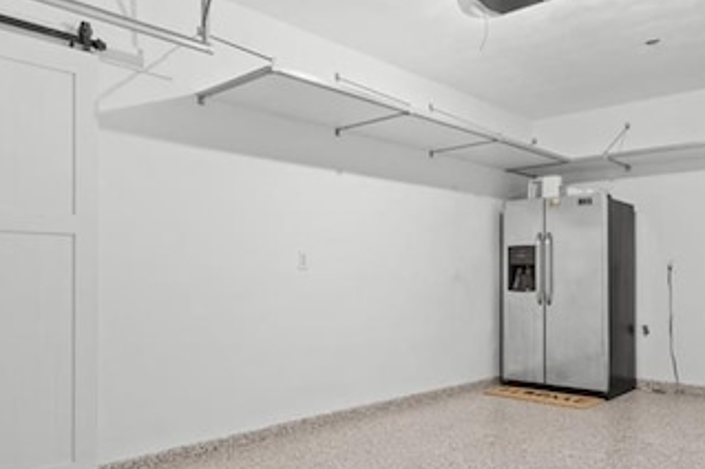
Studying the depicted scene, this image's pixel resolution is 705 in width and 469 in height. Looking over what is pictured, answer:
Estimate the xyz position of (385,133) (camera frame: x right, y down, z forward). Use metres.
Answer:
(0.23, -0.78, 5.10)

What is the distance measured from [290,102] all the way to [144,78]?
96cm

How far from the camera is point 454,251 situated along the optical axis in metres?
6.12

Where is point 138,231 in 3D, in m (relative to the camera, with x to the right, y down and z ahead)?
(-1.23, -0.02, 3.51)

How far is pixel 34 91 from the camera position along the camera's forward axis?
9.73ft

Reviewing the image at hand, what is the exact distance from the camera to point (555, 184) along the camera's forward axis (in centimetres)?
630

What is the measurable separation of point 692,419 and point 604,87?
9.67ft

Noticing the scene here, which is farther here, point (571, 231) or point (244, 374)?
point (571, 231)

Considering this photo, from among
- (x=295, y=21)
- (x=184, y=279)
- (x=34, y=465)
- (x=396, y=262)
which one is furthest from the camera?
(x=396, y=262)

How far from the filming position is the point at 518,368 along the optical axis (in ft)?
21.1

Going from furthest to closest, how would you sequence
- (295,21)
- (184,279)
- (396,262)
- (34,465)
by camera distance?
(396,262)
(295,21)
(184,279)
(34,465)

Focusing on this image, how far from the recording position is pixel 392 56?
5.21 metres

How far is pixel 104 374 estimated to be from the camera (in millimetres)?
3300

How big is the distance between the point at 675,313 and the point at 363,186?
135 inches

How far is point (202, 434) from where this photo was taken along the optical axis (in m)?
3.77

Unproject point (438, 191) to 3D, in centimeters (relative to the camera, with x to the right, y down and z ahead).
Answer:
(75, -38, 599)

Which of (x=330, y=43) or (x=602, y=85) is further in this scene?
(x=602, y=85)

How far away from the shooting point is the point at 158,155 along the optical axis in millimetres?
3635

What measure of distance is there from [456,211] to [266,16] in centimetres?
273

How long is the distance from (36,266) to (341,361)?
8.25ft

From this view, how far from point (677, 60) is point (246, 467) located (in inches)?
182

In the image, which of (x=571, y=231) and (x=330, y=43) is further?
(x=571, y=231)

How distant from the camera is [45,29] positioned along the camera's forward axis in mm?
3098
